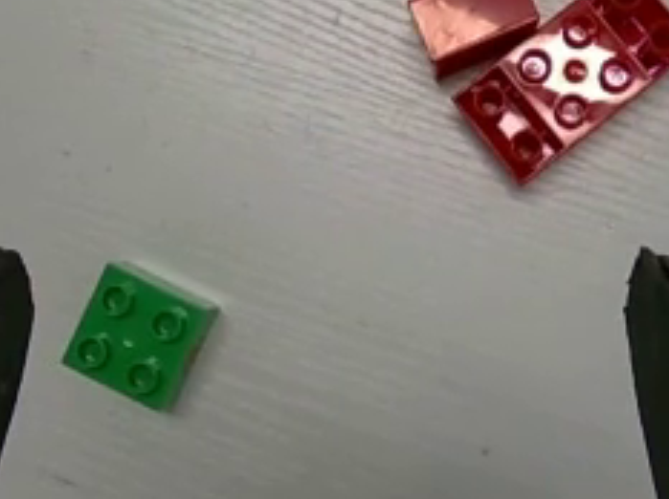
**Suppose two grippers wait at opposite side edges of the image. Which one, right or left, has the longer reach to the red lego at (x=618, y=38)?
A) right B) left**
B)

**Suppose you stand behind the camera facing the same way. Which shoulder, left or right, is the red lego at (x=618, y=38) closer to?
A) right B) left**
A)

